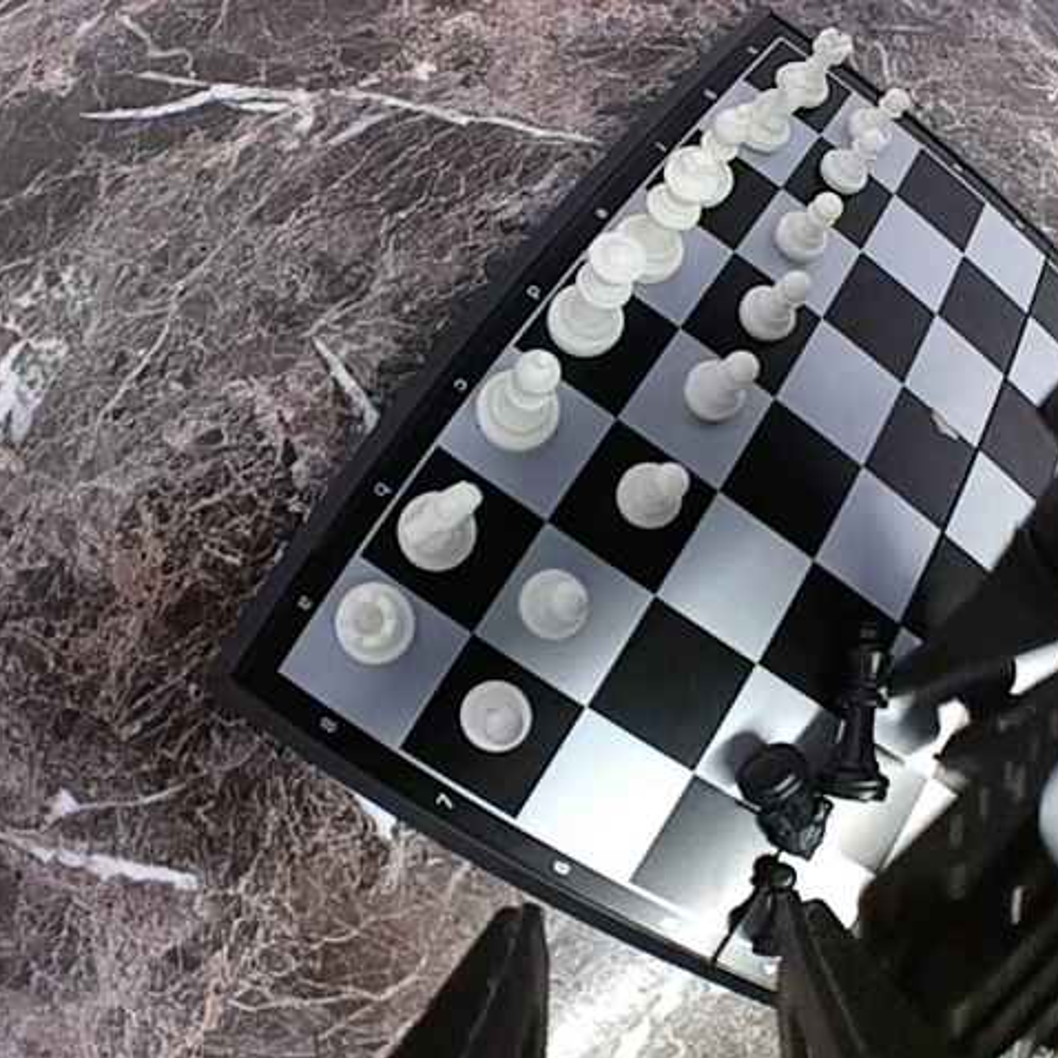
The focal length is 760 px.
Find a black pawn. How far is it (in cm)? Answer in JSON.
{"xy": [775, 780], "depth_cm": 17.1}
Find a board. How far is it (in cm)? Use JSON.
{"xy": [888, 452], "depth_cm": 20.9}
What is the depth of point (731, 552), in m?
0.191
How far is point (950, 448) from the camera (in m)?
0.216
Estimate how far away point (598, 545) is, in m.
0.181
